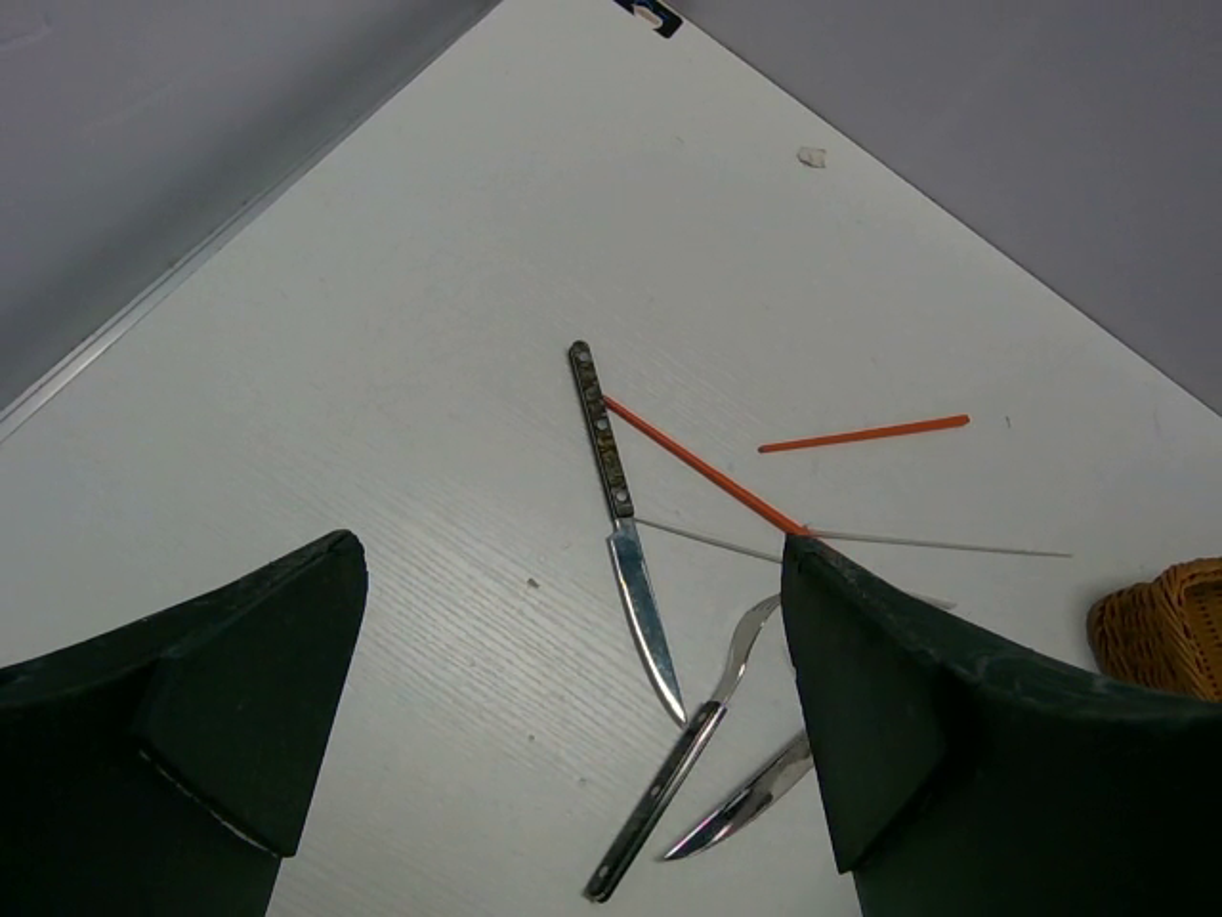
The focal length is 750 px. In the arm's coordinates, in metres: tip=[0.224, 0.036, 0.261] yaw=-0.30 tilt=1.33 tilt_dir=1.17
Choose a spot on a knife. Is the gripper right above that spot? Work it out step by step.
Knife: at (631, 568)
Going straight down, the gripper lands at: (403, 699)
Gap right in the image: about 0.119 m
Gap up in the image: about 0.076 m
Image right, in the arm's axes = (cos(yaw), sin(yaw)) = (cos(-0.30), sin(-0.30)) = (0.955, -0.296)
Image up, in the arm's axes = (-sin(yaw), cos(yaw)) = (0.296, 0.955)
Move = gap right * image right + gap up * image up = 0.119 * (0.955, -0.296) + 0.076 * (0.296, 0.955) = (0.136, 0.037) m
Target = tip + move = (0.224, 0.036) + (0.136, 0.037) = (0.360, 0.073) m
Distance to move = sqrt(0.136^2 + 0.037^2) = 0.141 m
Lined up (within 0.02 m)? 0.141 >= 0.02, so no
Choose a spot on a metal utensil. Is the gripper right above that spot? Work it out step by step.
Metal utensil: at (680, 759)
Going straight down, the gripper lands at: (403, 699)
Gap right in the image: about 0.147 m
Gap up in the image: about -0.025 m
Image right, in the arm's axes = (cos(yaw), sin(yaw)) = (cos(-0.30), sin(-0.30)) = (0.955, -0.296)
Image up, in the arm's axes = (-sin(yaw), cos(yaw)) = (0.296, 0.955)
Move = gap right * image right + gap up * image up = 0.147 * (0.955, -0.296) + (-0.025) * (0.296, 0.955) = (0.133, -0.067) m
Target = tip + move = (0.224, 0.036) + (0.133, -0.067) = (0.357, -0.031) m
Distance to move = sqrt(0.133^2 + (-0.067)^2) = 0.149 m
Lined up (within 0.02 m)? 0.149 >= 0.02, so no
